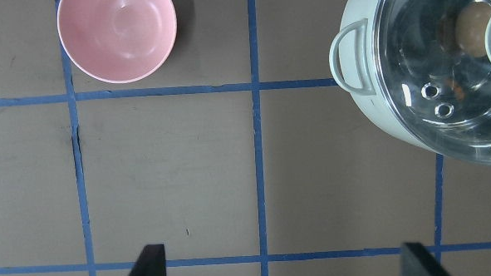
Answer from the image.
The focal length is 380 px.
please estimate depth for the small pink bowl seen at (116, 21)
I need it in m. Number only.
Answer: 0.474
please estimate depth for the tan egg
I need it in m. Number only.
Answer: 0.412
Looking through the gripper camera, what's the vertical distance between the gripper's aim line and the tan egg (m)? Number only. Positive means up.
Answer: 0.130
